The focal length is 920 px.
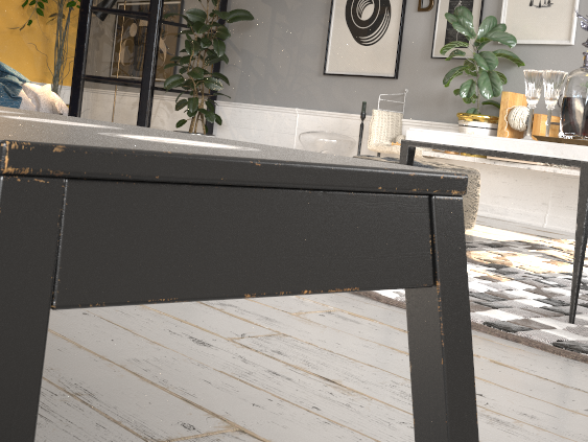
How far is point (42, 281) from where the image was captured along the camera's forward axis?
52 centimetres

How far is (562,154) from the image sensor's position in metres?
2.55

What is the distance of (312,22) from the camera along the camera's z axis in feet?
24.6

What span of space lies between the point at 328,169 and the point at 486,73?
17.5 feet

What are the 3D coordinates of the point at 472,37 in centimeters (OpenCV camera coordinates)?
(113, -116, 570)

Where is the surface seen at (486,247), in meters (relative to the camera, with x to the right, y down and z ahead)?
(0.86, 0.12, 4.10)

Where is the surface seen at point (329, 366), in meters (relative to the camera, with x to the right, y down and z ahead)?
(0.07, 0.29, 1.90)

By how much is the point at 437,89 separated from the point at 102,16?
2877mm

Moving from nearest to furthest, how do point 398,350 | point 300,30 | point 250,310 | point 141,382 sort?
point 141,382
point 398,350
point 250,310
point 300,30

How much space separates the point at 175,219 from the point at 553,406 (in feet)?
4.45

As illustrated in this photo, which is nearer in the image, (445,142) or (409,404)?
(409,404)

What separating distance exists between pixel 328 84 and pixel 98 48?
6.21 ft

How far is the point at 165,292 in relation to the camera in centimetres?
57

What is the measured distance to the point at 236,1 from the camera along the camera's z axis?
8.31 m

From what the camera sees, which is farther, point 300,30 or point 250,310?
point 300,30

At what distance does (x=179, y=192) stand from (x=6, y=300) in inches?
4.8

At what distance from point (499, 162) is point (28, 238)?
536 centimetres

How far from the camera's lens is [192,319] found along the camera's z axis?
7.25ft

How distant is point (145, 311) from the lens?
88.5 inches

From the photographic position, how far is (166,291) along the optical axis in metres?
0.57

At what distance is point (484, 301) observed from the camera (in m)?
2.74

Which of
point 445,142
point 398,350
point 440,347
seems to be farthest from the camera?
point 445,142
